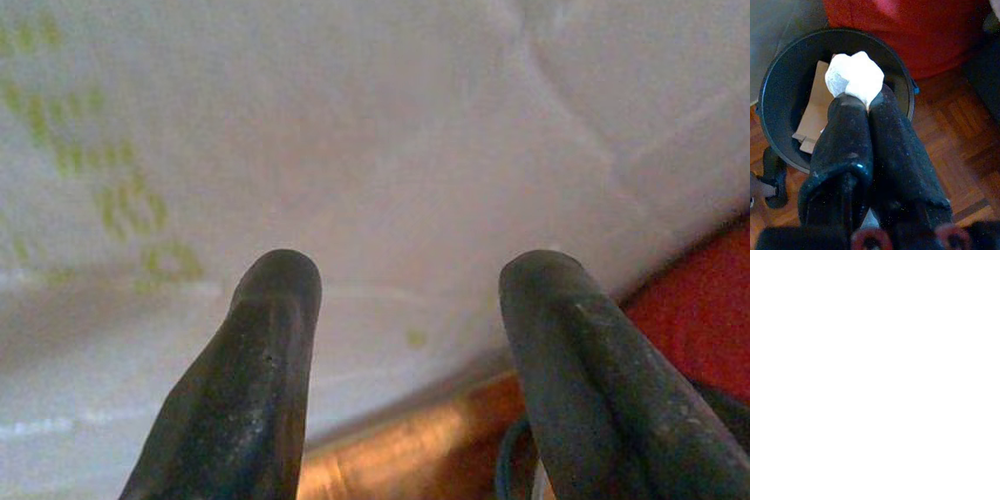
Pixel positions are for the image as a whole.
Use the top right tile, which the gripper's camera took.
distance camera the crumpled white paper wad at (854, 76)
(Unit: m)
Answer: 0.08 meters.
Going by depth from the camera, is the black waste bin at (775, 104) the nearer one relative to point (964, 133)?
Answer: yes
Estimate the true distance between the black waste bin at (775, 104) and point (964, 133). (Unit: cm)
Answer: It's about 55 centimeters.
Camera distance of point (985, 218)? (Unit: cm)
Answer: I'd say 66 centimeters.
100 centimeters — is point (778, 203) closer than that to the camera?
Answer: yes
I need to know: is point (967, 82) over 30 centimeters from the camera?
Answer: yes
